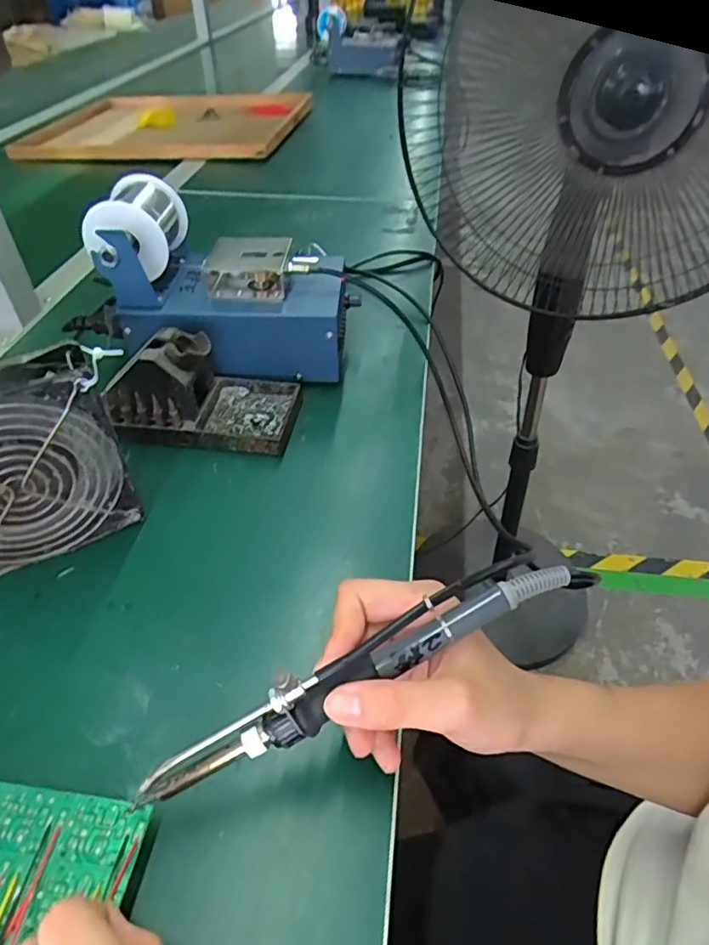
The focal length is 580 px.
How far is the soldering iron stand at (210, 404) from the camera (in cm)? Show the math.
Opposite edges: (105, 387), (299, 409)
Actual size parallel to the image plane ≈ 15.1 cm
Size in pixels = √((299 - 105)² + (409 - 387)²) = 195 px
Distance from the camera = focal length × actual size / size in pixels = 580 × 15.1 / 195 = 44.9 cm
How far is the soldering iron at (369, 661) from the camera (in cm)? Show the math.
Opposite edges: (134, 799), (562, 566)
Actual size parallel to the image plane ≈ 20.7 cm
Size in pixels = √((562 - 134)² + (799 - 566)²) = 487 px
Distance from the camera = focal length × actual size / size in pixels = 580 × 20.7 / 487 = 24.7 cm
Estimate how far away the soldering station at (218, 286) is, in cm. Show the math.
Opposite edges: (85, 248), (349, 298)
Actual size parallel to the image plane ≈ 23.0 cm
Size in pixels = √((349 - 85)² + (298 - 248)²) = 269 px
Distance from the camera = focal length × actual size / size in pixels = 580 × 23.0 / 269 = 49.6 cm
